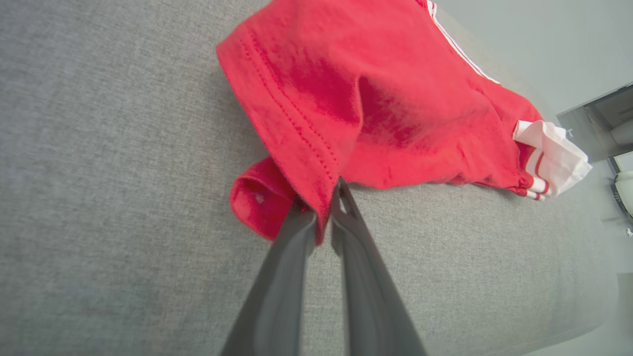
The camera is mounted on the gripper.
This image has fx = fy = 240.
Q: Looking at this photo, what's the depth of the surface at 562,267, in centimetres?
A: I'd say 27.0 centimetres.
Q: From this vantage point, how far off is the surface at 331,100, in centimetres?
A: The surface at 331,100 sits about 9.9 centimetres away.
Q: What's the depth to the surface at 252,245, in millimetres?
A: Approximately 117 millimetres.
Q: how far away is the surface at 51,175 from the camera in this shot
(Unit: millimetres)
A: Around 88 millimetres.
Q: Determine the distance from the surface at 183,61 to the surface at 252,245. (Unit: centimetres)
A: 9.9 centimetres
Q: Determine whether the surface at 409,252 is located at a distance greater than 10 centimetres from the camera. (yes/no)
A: Yes.
